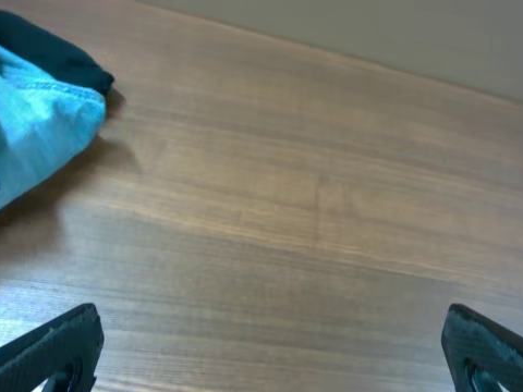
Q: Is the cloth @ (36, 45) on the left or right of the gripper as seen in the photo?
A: I'd say left.
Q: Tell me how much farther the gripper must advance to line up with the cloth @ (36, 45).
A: Approximately 30.8 cm.
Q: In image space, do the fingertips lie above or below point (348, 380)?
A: In the picture, the fingertips are above point (348, 380).
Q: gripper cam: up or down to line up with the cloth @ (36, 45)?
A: Shift up, then it points at the cloth @ (36, 45).
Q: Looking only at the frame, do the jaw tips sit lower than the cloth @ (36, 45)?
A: Yes.
